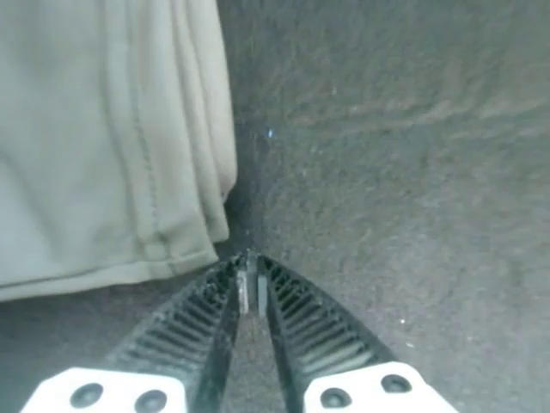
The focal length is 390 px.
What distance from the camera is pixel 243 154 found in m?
0.133

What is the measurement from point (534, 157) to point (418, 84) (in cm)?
4.8

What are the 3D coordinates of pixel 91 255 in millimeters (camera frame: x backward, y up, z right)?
(-134, -17, -67)

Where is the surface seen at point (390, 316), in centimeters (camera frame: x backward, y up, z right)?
(-14.2, -4.0, 3.8)

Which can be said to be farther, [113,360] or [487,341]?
[487,341]

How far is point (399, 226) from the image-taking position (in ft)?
0.451

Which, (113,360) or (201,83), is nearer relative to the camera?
(113,360)

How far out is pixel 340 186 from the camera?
13.5cm

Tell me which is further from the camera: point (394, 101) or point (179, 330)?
point (394, 101)

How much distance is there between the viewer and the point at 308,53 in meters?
0.129

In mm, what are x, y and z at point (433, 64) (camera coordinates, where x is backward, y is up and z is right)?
(-130, 47, 49)

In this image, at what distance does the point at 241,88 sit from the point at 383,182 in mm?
58

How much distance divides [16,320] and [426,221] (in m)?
0.153

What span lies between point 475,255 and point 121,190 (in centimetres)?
12.6

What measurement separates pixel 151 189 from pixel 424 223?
9.5 cm

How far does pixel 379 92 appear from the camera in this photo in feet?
0.429

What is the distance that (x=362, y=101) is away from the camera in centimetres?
13.1

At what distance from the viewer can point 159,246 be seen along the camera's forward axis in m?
0.133

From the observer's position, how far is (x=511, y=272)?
14.0 cm

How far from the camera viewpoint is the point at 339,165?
0.134 metres

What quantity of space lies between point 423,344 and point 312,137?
8.6 centimetres
